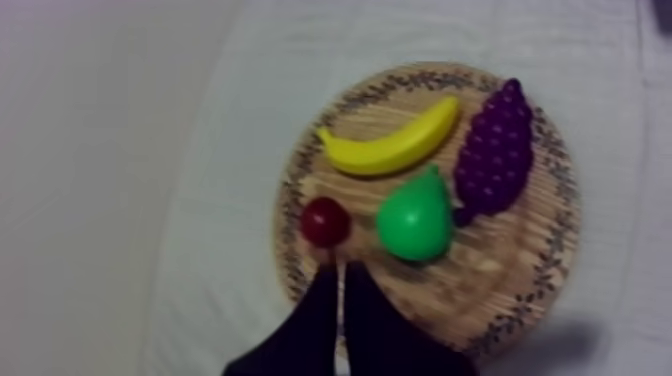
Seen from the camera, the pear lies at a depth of 321 millimetres.
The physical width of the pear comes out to 72 millimetres.
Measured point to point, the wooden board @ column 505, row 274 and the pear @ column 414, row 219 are 105 millimetres apart.
